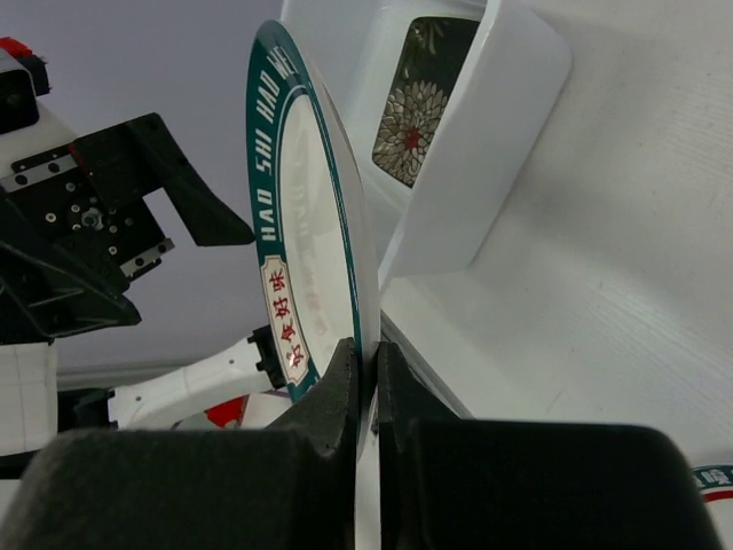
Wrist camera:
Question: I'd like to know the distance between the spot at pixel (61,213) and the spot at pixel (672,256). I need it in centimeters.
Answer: 44.0 centimeters

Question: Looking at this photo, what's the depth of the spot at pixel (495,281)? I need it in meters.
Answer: 0.490 meters

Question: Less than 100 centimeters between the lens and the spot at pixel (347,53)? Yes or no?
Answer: yes

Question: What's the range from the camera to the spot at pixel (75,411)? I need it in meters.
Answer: 0.534 meters

